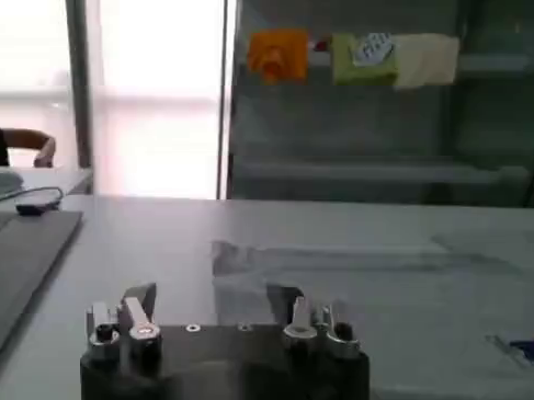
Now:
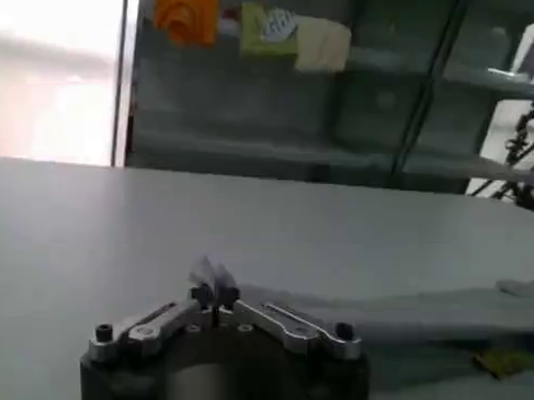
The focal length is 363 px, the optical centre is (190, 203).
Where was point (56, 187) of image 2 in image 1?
[168, 219]
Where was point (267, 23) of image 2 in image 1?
[359, 49]
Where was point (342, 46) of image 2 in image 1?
[450, 58]
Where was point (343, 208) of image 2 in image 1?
[438, 229]
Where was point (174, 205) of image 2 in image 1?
[263, 230]
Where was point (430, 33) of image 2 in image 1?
out of view
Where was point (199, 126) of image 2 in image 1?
[298, 154]
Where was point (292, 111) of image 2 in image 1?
[400, 129]
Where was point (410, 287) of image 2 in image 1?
[496, 305]
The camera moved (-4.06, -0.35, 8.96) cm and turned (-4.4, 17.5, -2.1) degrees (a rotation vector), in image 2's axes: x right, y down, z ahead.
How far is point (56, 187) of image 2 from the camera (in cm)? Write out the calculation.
Match in image 1: (168, 219)
Lens distortion: small
Without the rotation = (168, 219) rotated by (4.4, -17.5, 2.1) degrees = (51, 188)
Disparity in x = 51 - 56 = -5 px, too small to triangulate
Depth by eye ~ 47.0 cm
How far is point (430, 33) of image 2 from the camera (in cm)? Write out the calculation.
Match in image 1: out of view, so can't triangulate
Depth by eye ~ 115.8 cm
